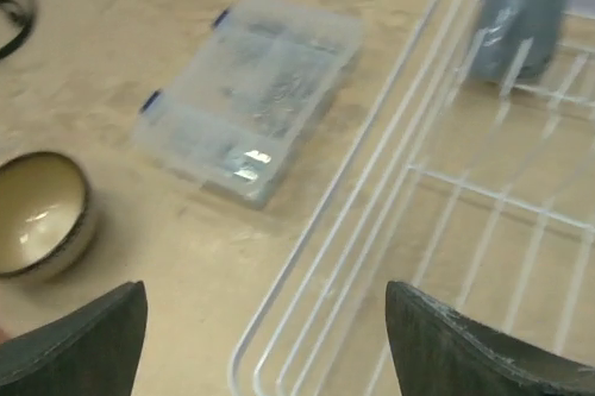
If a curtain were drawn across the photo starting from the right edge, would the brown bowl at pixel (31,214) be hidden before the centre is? No.
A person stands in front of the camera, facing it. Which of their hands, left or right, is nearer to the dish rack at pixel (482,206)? Left.
